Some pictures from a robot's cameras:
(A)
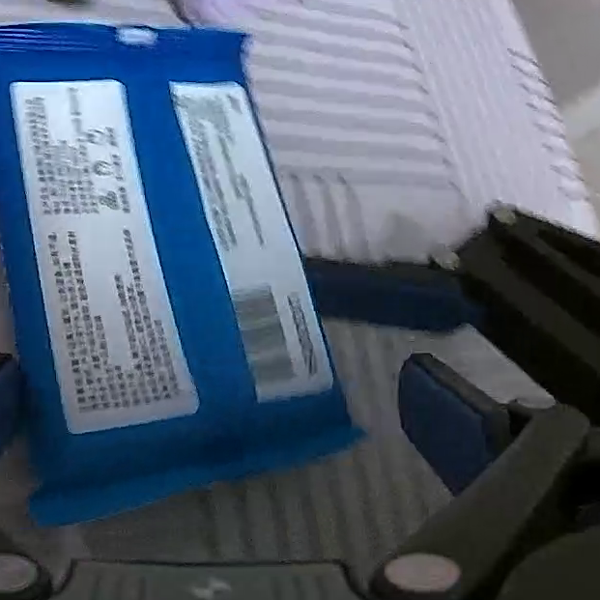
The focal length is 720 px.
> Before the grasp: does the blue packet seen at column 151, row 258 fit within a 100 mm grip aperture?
yes
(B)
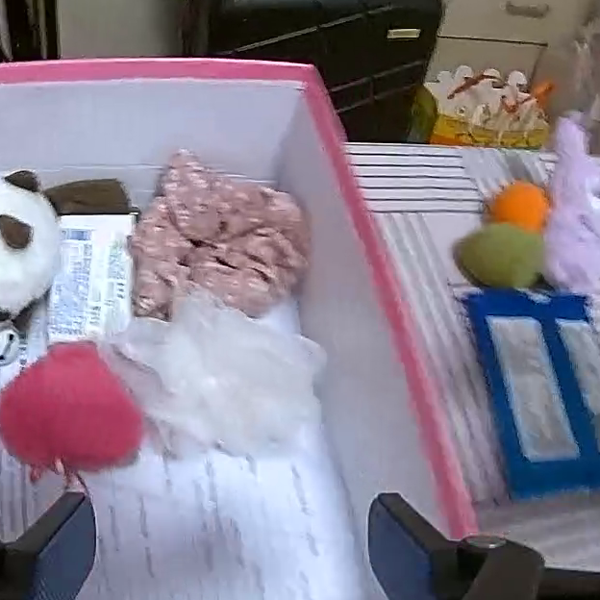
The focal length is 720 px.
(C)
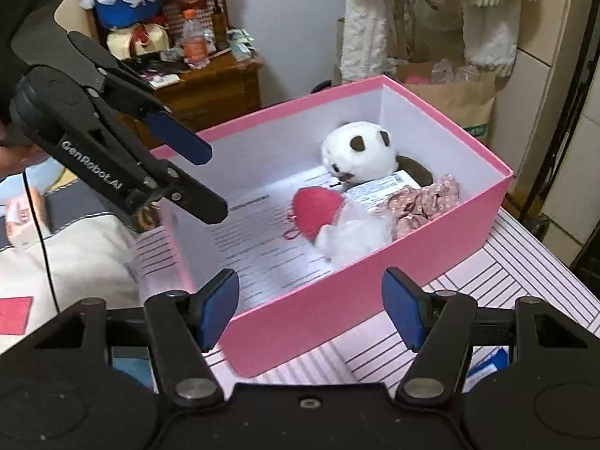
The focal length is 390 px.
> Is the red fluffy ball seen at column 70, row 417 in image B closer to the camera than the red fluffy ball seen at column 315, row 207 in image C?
yes
